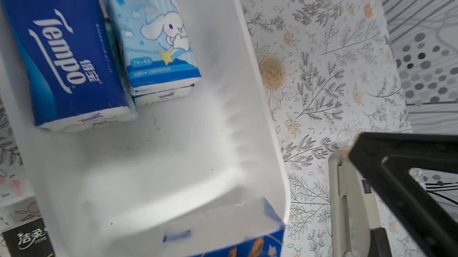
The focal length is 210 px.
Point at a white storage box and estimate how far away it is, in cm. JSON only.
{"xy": [116, 178], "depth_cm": 18.1}
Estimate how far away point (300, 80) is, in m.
0.28
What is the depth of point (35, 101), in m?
0.12
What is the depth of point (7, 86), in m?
0.11
